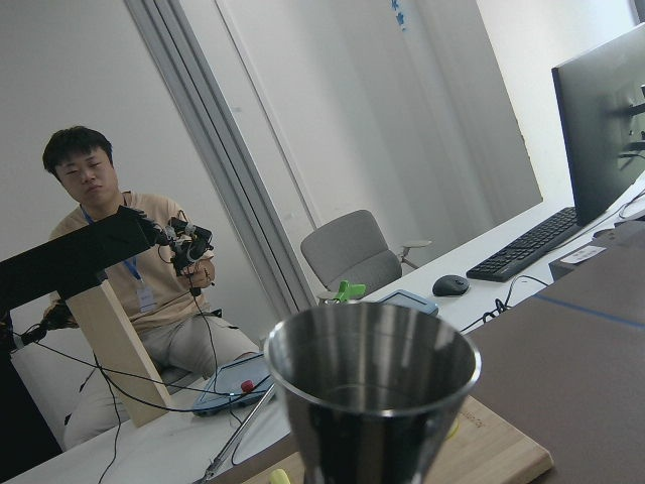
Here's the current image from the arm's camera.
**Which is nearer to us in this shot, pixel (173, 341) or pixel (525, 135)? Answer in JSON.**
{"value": "pixel (173, 341)"}

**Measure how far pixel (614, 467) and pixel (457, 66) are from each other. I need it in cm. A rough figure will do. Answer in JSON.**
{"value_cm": 234}

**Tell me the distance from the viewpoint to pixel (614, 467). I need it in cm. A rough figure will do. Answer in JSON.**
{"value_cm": 45}

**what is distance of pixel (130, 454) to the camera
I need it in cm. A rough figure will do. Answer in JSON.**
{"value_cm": 113}

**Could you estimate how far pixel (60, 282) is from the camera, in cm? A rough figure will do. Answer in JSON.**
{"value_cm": 118}

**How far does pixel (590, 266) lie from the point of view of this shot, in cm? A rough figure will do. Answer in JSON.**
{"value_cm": 86}

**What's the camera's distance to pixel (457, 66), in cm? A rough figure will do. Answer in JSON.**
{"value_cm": 245}

